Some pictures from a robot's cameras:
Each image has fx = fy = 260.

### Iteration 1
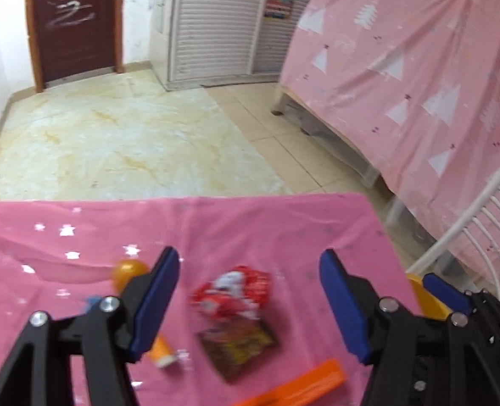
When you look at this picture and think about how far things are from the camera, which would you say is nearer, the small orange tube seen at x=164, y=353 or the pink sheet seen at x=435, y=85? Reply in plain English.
Measured from the camera, the closer of the small orange tube seen at x=164, y=353 and the pink sheet seen at x=435, y=85 is the small orange tube.

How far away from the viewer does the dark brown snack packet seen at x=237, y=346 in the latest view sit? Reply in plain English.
The camera is separated from the dark brown snack packet seen at x=237, y=346 in the latest view by 184 millimetres.


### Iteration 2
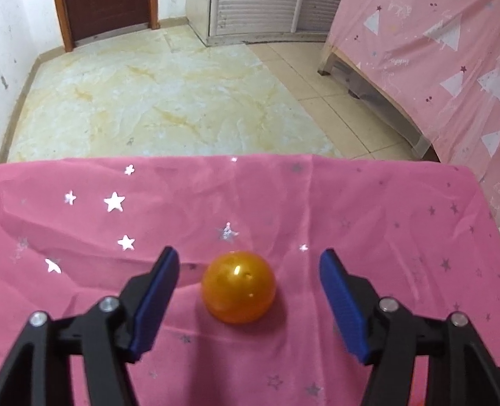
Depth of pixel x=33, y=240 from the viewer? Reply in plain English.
Along the camera's viewing axis, pixel x=33, y=240 is 134 millimetres out.

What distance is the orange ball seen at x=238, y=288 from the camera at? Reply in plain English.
From the viewpoint of this photo, the orange ball seen at x=238, y=288 is 119 millimetres away.

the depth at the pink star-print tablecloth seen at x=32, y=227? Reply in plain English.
The distance between the lens and the pink star-print tablecloth seen at x=32, y=227 is 138 millimetres.

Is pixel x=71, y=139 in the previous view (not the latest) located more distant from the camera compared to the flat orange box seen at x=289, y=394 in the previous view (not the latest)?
yes

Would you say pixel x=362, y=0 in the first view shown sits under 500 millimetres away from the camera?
no

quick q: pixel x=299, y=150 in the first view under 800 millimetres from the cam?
no

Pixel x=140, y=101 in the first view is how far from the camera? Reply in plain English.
Pixel x=140, y=101 in the first view appears at a camera distance of 1770 millimetres.

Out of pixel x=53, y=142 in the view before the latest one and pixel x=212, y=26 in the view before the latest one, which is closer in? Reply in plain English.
Measured from the camera, the closer of pixel x=53, y=142 in the view before the latest one and pixel x=212, y=26 in the view before the latest one is pixel x=53, y=142 in the view before the latest one.

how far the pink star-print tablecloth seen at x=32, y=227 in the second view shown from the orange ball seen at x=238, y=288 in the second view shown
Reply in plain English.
A straight line from the pink star-print tablecloth seen at x=32, y=227 in the second view shown to the orange ball seen at x=238, y=288 in the second view shown would be 152 millimetres long.

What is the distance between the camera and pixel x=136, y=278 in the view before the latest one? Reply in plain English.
As far as I can tell, pixel x=136, y=278 in the view before the latest one is 90 millimetres from the camera.

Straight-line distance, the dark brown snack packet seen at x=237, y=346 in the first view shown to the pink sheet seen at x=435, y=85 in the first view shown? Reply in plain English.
In the real scene, the dark brown snack packet seen at x=237, y=346 in the first view shown and the pink sheet seen at x=435, y=85 in the first view shown are separated by 1409 millimetres, point to point.

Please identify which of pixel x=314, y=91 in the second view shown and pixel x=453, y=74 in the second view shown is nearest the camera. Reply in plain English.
Between pixel x=314, y=91 in the second view shown and pixel x=453, y=74 in the second view shown, the one more in the foreground is pixel x=453, y=74 in the second view shown.

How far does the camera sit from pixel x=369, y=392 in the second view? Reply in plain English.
From where the picture was taken, pixel x=369, y=392 in the second view is about 45 millimetres away.

